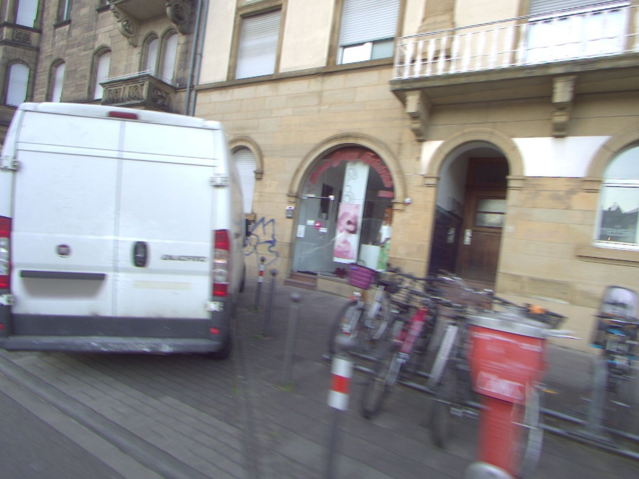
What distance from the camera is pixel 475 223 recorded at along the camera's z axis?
10.5 metres

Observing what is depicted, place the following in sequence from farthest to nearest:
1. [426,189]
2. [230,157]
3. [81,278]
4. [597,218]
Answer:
[426,189], [597,218], [230,157], [81,278]

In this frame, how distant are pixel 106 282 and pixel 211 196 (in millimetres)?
1172

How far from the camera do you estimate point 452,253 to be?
421 inches

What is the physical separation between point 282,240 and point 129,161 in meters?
6.82

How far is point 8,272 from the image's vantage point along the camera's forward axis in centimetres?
332

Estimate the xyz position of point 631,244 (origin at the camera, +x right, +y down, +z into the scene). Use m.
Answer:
(6.53, 0.10, 8.30)

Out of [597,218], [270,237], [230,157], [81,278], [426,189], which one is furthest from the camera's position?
[270,237]

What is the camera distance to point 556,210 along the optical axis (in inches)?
280

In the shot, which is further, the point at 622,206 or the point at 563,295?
the point at 622,206

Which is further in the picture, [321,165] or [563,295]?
[321,165]

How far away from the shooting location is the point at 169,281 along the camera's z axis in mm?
3586

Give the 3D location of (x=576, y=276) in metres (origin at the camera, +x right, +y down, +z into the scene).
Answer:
(4.46, 0.62, 6.88)

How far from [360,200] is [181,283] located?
6565mm

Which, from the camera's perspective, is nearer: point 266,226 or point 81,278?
point 81,278

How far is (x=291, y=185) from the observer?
10.2 meters

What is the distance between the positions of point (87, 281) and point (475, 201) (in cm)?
947

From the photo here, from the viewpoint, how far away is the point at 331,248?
39.9 ft

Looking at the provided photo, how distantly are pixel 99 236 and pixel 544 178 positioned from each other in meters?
7.22

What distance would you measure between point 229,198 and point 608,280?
653 centimetres

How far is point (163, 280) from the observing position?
3.59 metres

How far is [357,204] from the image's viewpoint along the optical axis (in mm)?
9661

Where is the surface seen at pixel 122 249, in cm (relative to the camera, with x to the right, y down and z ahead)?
(-176, 9, 350)
